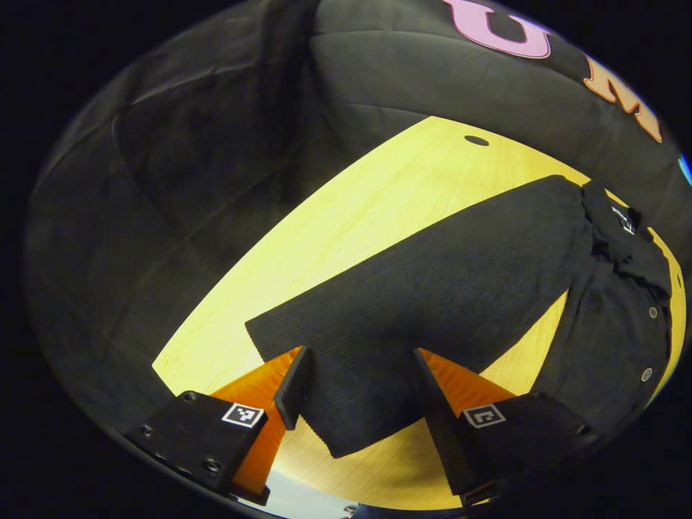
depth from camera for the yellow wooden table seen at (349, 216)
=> 0.217 metres
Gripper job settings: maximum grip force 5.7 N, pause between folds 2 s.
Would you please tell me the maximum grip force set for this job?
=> The maximum grip force is set to 5.7 N.
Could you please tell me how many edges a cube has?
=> A cube has 12 edges.
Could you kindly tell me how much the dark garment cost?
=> Can't tell from the photo.
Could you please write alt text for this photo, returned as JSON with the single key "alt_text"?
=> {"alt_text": "Fisheye view of a two-fingered gripper over a dark garment spread on a table, with large letters on the dark backdrop behind it."}
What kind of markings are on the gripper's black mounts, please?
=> Square black-and-white fiducial-style markers.
